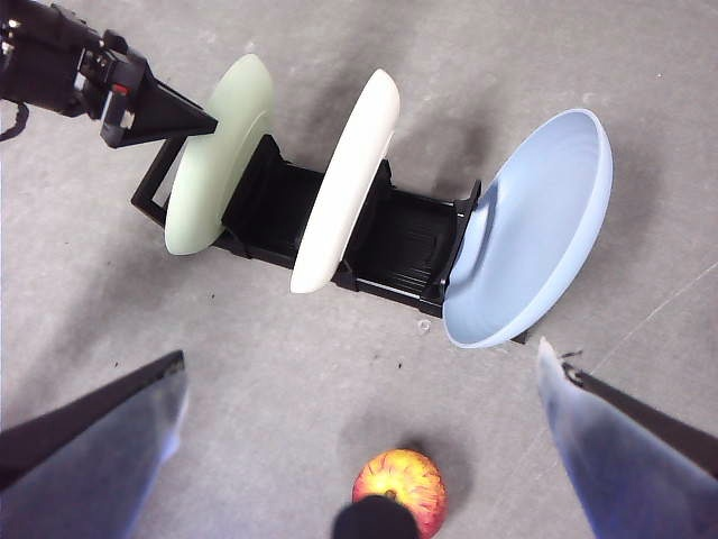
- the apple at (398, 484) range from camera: 4 inches
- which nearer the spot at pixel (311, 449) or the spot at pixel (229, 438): The spot at pixel (311, 449)
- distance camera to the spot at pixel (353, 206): 14 inches
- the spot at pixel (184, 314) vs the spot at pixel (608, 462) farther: The spot at pixel (184, 314)
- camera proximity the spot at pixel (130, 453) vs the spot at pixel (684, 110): The spot at pixel (130, 453)
